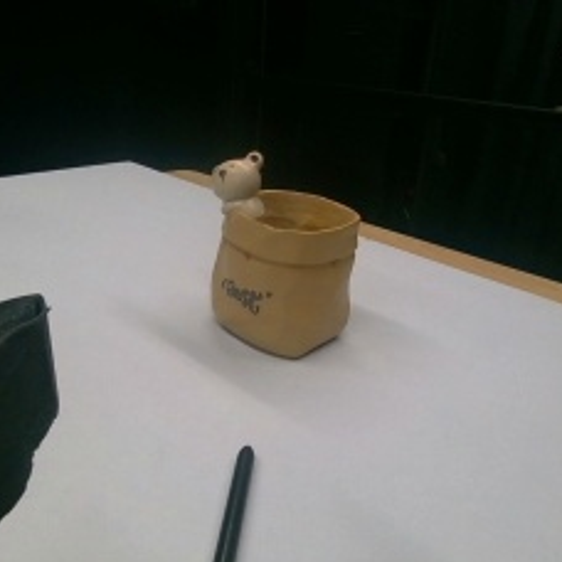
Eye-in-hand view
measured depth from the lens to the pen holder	28.3 cm.
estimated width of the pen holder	7.7 cm.
